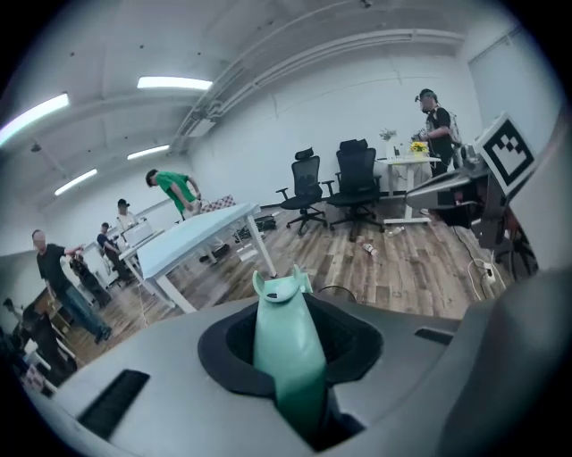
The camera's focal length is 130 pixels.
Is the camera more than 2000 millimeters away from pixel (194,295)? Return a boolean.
False

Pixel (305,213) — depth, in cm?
Approximately 203.0 centimeters.

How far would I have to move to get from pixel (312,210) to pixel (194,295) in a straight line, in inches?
Approximately 92.0 inches.

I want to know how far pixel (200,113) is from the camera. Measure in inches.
Approximately 98.8 inches.

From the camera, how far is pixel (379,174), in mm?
Approximately 2103 millimeters.

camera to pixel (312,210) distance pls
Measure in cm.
Approximately 258.2 centimeters.

